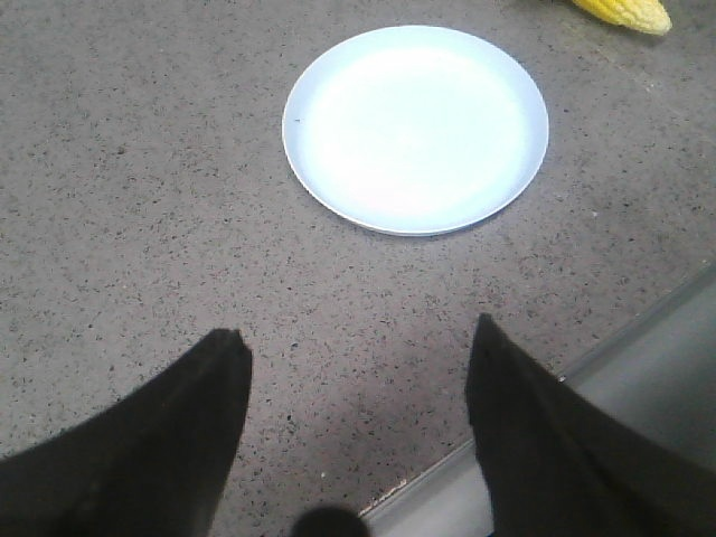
camera range to the surface at column 589, row 410:
8.4cm
farther target (the surface at column 121, row 319, the plate at pixel column 416, row 128):
the plate at pixel column 416, row 128
the surface at column 62, row 188 depth from viewpoint:
39.1cm
Euclidean the surface at column 589, row 410–the plate at pixel column 416, row 128:
33.0cm
the surface at column 643, row 336 to the surface at column 526, row 347 straight line:
6.8cm
range to the surface at column 660, row 222:
35.7cm
